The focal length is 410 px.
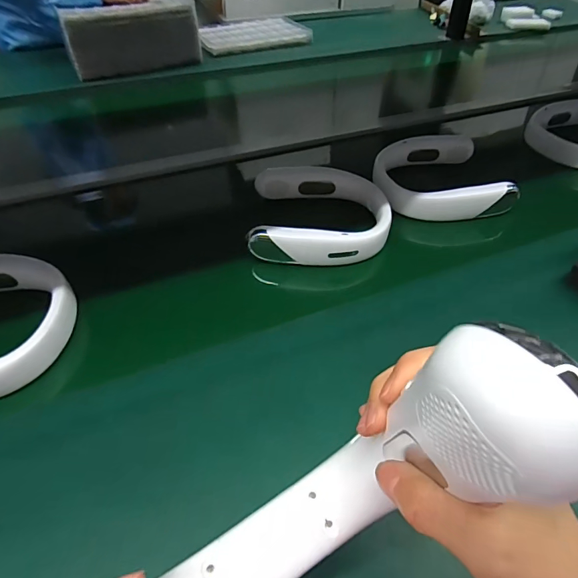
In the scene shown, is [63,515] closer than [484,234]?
Yes

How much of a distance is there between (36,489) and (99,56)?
1001mm

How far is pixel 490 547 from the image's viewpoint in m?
0.149

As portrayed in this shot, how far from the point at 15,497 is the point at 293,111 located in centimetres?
161.9

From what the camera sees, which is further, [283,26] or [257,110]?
[257,110]

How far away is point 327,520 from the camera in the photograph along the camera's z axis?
241mm

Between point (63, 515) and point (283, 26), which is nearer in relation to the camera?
point (63, 515)

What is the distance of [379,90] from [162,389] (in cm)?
164.7

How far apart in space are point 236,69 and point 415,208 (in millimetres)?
803

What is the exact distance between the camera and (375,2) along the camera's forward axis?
1.485m

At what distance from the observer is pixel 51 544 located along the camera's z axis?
1.356 ft

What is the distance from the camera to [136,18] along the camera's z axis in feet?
3.269

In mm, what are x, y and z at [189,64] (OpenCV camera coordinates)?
(-277, -630, 1132)

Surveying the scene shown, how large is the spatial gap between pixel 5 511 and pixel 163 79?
3.496 ft

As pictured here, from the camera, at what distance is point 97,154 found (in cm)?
131.6

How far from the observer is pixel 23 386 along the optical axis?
440 millimetres

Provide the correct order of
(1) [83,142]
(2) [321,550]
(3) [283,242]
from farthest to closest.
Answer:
(1) [83,142]
(3) [283,242]
(2) [321,550]

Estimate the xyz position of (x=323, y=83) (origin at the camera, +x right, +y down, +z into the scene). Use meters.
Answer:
(0.143, -0.840, 1.632)

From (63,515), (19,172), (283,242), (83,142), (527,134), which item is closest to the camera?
(63,515)

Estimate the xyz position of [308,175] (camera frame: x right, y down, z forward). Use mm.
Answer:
(32, -182, 646)

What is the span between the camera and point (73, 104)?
130.3cm

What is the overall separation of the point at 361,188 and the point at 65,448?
50.6cm

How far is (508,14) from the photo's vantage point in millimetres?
1400
